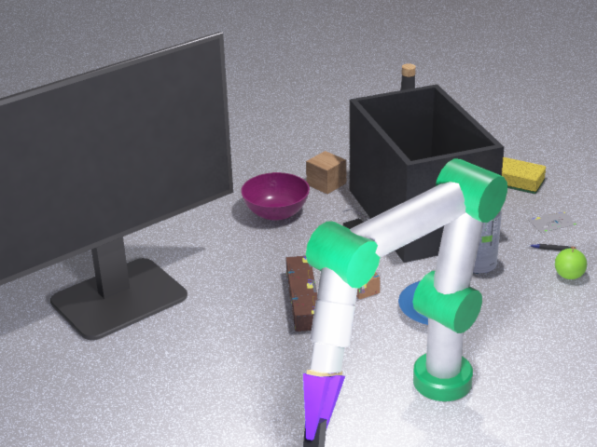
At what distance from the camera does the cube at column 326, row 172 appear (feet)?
7.5 feet
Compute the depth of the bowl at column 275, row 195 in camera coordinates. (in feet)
7.5 feet
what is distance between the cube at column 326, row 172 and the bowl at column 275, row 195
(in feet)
0.4 feet
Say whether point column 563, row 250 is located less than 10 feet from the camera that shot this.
Yes
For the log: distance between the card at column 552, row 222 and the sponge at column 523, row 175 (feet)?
0.5 feet
